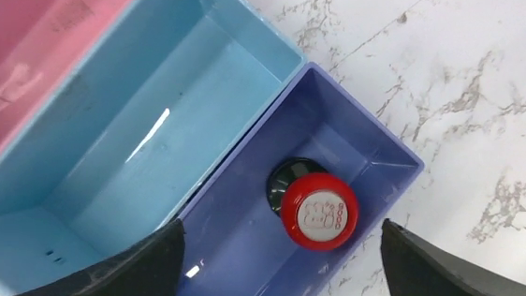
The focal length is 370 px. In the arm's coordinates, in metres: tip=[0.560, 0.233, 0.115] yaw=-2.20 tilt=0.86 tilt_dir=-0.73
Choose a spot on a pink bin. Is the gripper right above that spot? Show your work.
Pink bin: pixel (51, 3)
Where the gripper would land: (277, 226)
Offset right in the image ≈ -0.128 m
Offset up in the image ≈ 0.128 m
Image right, in the arm's axes = (cos(yaw), sin(yaw)) = (cos(-2.20), sin(-2.20)) = (-0.589, -0.808)
Image up, in the arm's axes = (-sin(yaw), cos(yaw)) = (0.808, -0.589)
Move = offset right * image right + offset up * image up = -0.128 * (-0.589, -0.808) + 0.128 * (0.808, -0.589) = (0.179, 0.028) m
New position = tip + move = (0.560, 0.233) + (0.179, 0.028) = (0.739, 0.261) m
Distance to move = sqrt(0.179^2 + 0.028^2) = 0.181 m
Lined up (within 0.02 m)? 0.181 >= 0.02, so no
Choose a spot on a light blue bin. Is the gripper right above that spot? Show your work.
Light blue bin: pixel (137, 126)
Where the gripper would land: (277, 226)
Offset right in the image ≈ -0.081 m
Offset up in the image ≈ 0.055 m
Image right, in the arm's axes = (cos(yaw), sin(yaw)) = (cos(-2.20), sin(-2.20)) = (-0.589, -0.808)
Image up, in the arm's axes = (-sin(yaw), cos(yaw)) = (0.808, -0.589)
Move = offset right * image right + offset up * image up = -0.081 * (-0.589, -0.808) + 0.055 * (0.808, -0.589) = (0.092, 0.033) m
New position = tip + move = (0.560, 0.233) + (0.092, 0.033) = (0.652, 0.266) m
Distance to move = sqrt(0.092^2 + 0.033^2) = 0.098 m
Lined up (within 0.02 m)? 0.098 >= 0.02, so no
